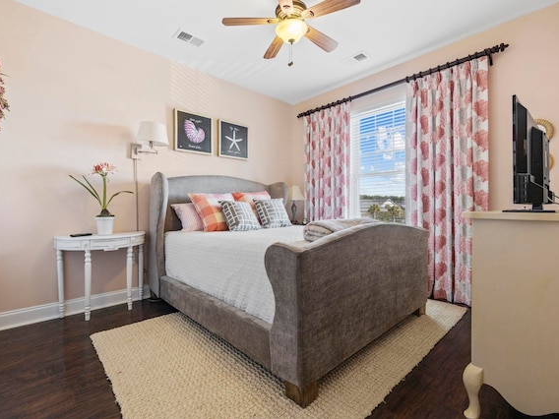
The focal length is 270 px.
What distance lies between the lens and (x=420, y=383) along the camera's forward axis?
142cm

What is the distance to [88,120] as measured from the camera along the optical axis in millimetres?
2545

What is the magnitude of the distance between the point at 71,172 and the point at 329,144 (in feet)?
9.84

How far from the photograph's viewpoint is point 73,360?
5.46 ft

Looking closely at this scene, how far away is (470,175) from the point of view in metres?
2.57

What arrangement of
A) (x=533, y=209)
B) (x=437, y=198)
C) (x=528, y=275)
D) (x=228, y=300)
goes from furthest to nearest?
1. (x=437, y=198)
2. (x=228, y=300)
3. (x=533, y=209)
4. (x=528, y=275)

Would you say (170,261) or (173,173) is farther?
(173,173)

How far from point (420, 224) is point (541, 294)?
6.71 feet

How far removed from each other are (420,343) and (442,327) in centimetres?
40

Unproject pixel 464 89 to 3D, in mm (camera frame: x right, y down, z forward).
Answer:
(1802, -1167, 2643)

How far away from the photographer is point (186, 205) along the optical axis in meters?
2.92

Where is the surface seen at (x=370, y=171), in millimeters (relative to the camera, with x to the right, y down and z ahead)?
(1198, -498, 3559)

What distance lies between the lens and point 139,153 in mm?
2867

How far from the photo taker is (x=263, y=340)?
1.39 meters

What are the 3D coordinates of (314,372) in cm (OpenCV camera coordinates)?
(16, 76, 126)

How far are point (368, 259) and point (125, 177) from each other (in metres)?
2.49

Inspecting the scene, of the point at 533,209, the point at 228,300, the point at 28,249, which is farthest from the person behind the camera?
the point at 28,249

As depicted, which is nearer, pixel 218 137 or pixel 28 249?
pixel 28 249

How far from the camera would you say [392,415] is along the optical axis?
3.96 feet

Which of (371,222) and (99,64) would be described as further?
(99,64)

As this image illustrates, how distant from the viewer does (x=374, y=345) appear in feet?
5.86

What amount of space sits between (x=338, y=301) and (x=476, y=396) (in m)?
0.63

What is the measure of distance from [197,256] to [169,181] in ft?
4.07
